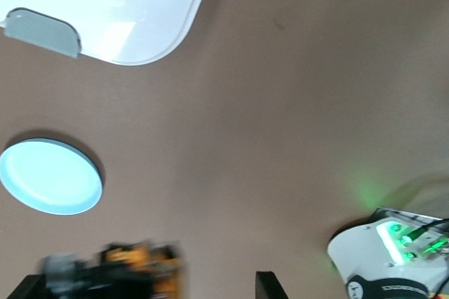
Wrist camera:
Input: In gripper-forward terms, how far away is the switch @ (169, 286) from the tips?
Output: Around 1.0 in forward.
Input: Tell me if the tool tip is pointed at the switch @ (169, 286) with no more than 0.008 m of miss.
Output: Nope.
